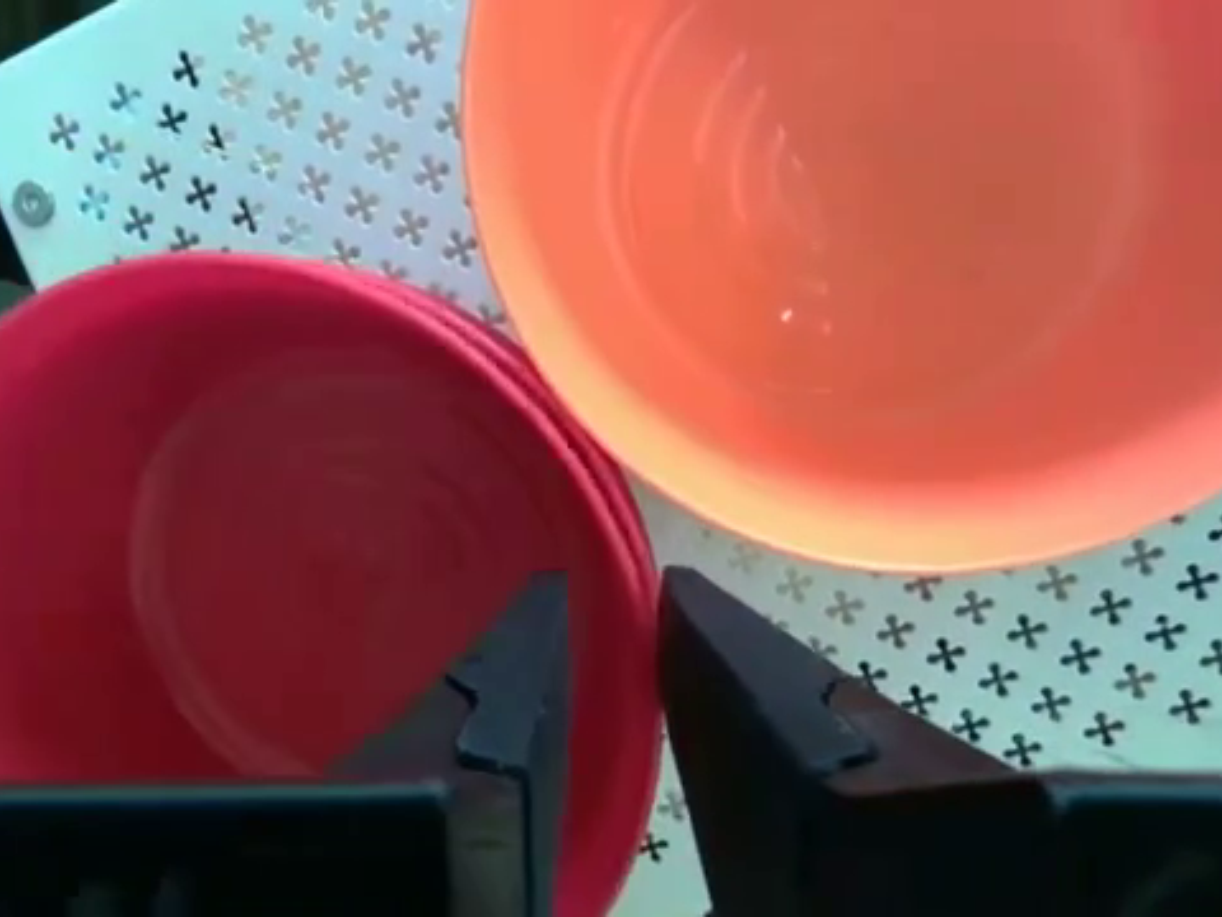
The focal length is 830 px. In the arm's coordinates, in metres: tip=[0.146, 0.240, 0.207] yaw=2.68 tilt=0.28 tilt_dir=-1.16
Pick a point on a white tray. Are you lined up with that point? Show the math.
White tray: at (299, 103)
Where the gripper would land: (660, 501)
Error right in the picture ≈ -0.077 m
Error up in the picture ≈ 0.080 m
Picture right, in the arm's axes = (cos(yaw), sin(yaw)) = (cos(2.68), sin(2.68)) = (-0.895, 0.445)
Picture up, in the arm's axes = (-sin(yaw), cos(yaw)) = (-0.445, -0.895)
Move = error right × picture right + error up × picture up = -0.077 × (-0.895, 0.445) + 0.080 × (-0.445, -0.895) = (0.033, -0.106) m
Target = tip + move = (0.146, 0.240) + (0.033, -0.106) = (0.179, 0.134) m
Distance to move = √(0.033² + (-0.106)²) = 0.111 m
Lined up (within 0.02 m)? 0.111 ≥ 0.02, so no
